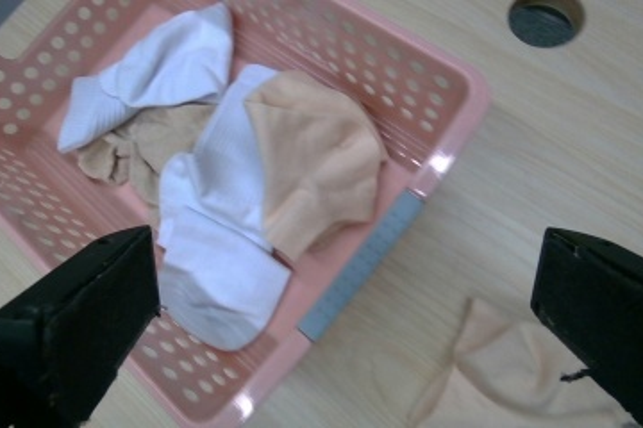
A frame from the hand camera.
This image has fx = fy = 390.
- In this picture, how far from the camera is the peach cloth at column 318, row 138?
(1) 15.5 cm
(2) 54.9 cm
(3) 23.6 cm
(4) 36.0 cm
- (3)
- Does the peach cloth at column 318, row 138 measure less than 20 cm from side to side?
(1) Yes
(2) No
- (1)
